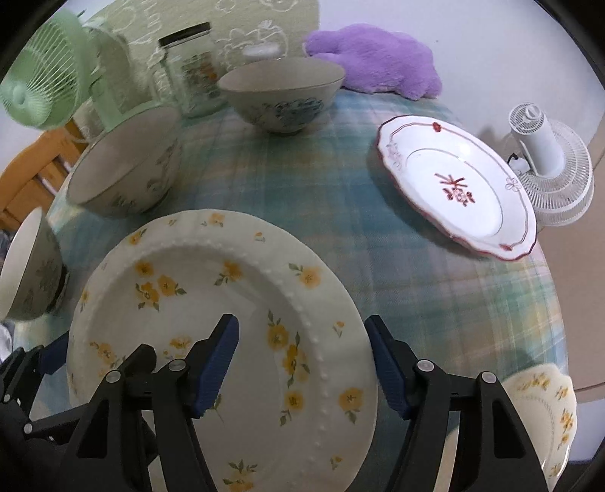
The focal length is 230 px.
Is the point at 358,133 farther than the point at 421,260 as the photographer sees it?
Yes

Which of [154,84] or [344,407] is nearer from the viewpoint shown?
[344,407]

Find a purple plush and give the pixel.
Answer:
(378, 61)

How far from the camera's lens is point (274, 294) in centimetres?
10.9

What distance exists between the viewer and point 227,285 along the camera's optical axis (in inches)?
4.88

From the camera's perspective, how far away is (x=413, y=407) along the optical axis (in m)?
0.058

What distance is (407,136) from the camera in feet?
0.616

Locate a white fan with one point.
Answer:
(548, 162)

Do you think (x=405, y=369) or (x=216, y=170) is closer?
(x=405, y=369)

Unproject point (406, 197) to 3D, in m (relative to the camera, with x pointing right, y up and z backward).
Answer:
(0.070, 0.041, -0.139)

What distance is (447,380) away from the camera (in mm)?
61

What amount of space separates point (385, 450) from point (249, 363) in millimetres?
99

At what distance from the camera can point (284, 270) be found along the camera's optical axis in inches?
4.30

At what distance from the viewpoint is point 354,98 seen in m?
0.267

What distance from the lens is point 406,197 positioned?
13.8cm

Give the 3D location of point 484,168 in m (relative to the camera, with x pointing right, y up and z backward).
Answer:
(0.201, 0.099, -0.182)

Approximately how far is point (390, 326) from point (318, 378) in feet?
0.217

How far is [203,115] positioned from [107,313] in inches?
10.98

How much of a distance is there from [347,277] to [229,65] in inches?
15.93
